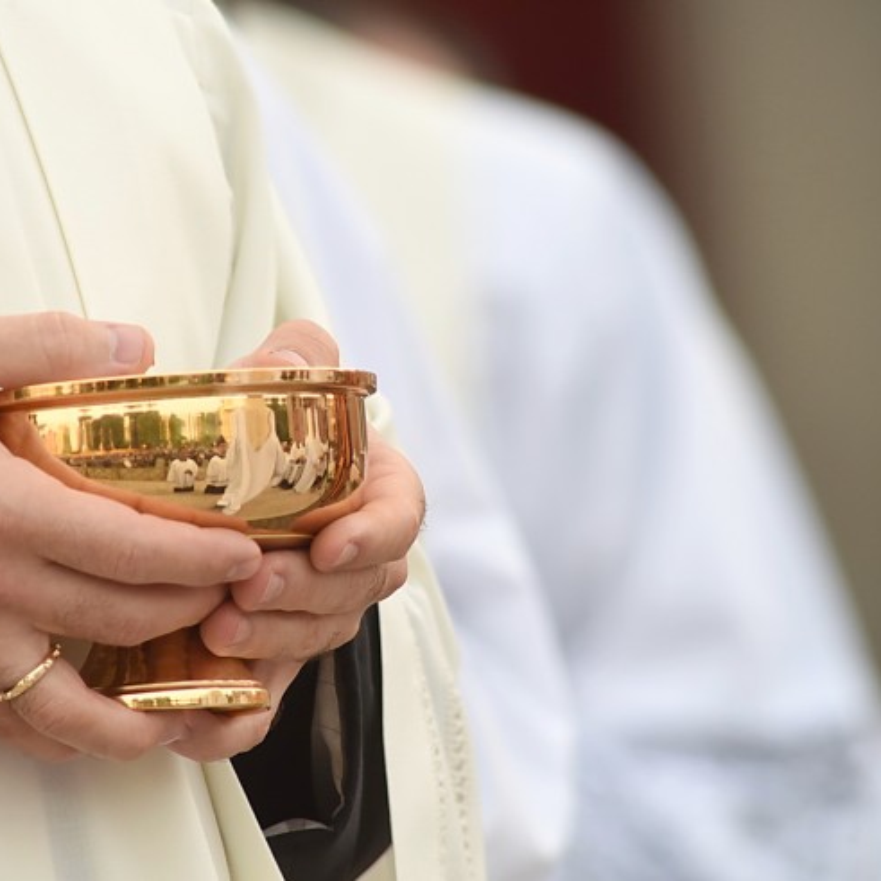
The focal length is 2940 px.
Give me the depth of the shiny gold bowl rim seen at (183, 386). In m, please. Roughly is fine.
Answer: 1.04 metres
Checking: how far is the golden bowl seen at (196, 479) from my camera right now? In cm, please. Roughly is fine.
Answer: 104 centimetres
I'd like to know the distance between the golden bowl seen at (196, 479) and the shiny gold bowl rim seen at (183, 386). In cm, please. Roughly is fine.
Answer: 3 centimetres
